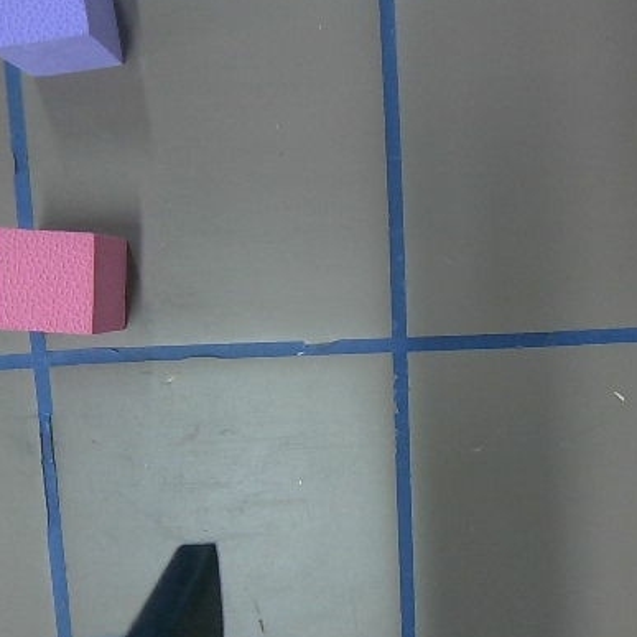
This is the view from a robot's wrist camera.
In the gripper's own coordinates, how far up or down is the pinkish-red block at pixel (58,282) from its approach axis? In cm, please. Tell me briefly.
Move 3 centimetres up.
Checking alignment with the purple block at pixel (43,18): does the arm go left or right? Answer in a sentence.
In the photo, the purple block at pixel (43,18) is found to the left of the gripper.
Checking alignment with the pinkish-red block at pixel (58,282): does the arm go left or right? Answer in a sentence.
In the photo, the pinkish-red block at pixel (58,282) is found to the left of the gripper.
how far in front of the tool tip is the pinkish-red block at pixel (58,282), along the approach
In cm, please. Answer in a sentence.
In the gripper's forward direction, the gap from the tips to the pinkish-red block at pixel (58,282) measures 30 centimetres.
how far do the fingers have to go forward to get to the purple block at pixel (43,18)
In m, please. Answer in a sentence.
To be level with the purple block at pixel (43,18), the gripper must still advance 0.30 metres.
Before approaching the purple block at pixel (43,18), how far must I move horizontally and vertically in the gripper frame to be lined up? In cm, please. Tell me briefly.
Move 21 centimetres left and 17 centimetres up.
